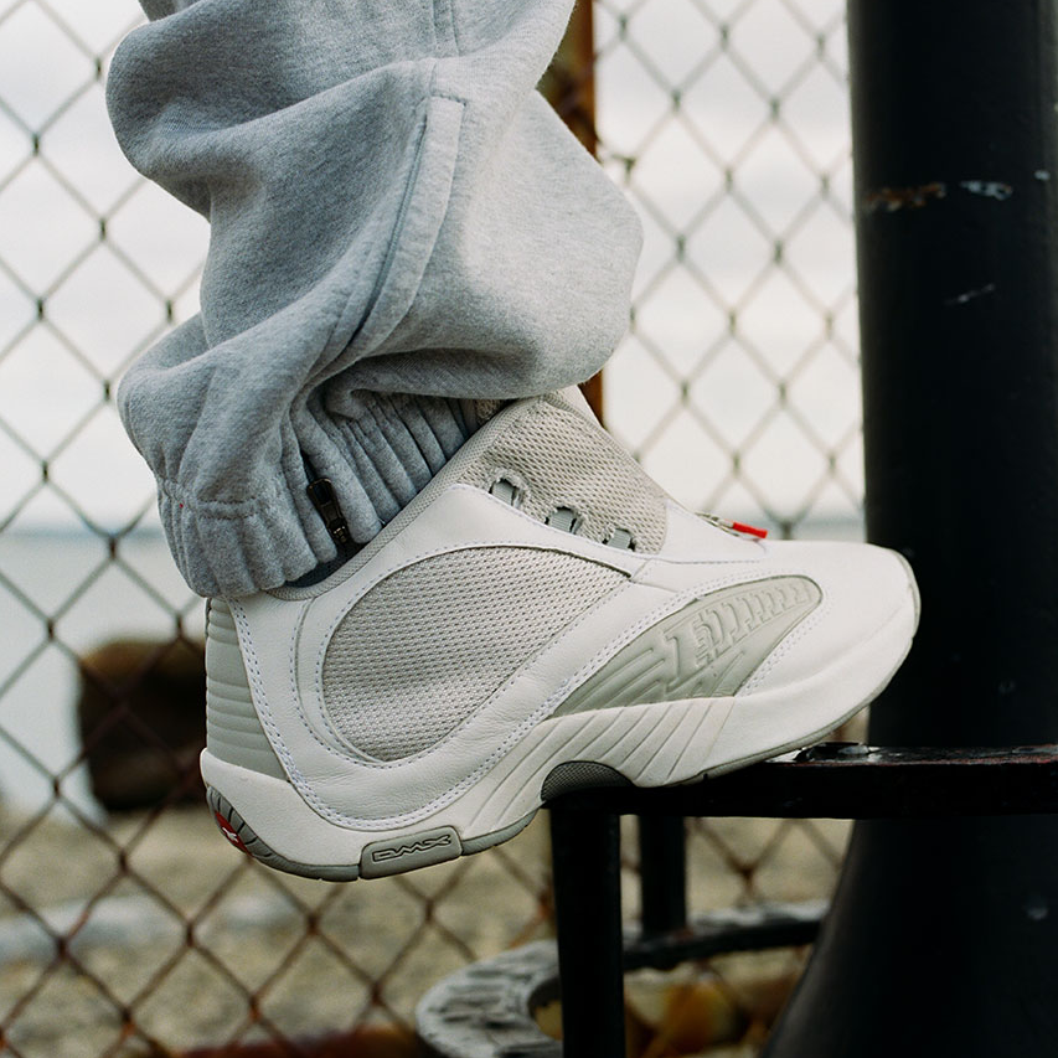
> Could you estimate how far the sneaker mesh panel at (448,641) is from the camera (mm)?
1021mm.
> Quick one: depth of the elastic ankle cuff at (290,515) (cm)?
99.8cm.
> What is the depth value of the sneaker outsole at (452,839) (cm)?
101.4cm.
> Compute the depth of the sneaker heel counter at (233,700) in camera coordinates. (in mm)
1030mm.
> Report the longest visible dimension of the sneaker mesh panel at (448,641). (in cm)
12.4cm.
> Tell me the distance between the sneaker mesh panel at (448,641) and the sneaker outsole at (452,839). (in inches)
3.2in.
